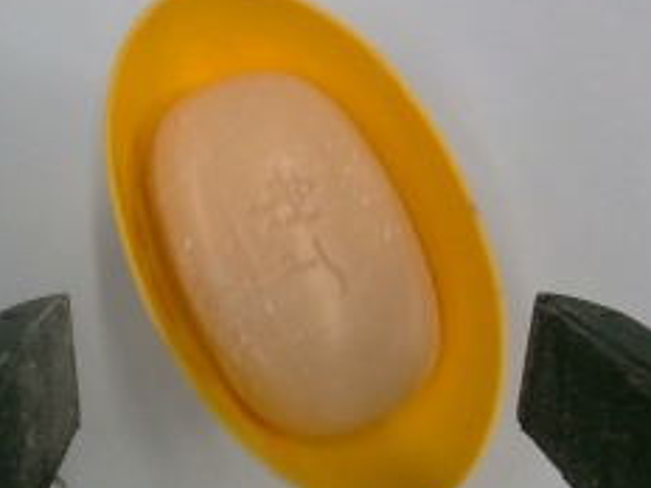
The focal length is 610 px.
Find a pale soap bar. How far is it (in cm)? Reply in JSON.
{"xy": [293, 253], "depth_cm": 15.9}
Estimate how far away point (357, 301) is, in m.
0.16
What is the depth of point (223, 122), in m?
0.17
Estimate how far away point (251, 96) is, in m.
0.17
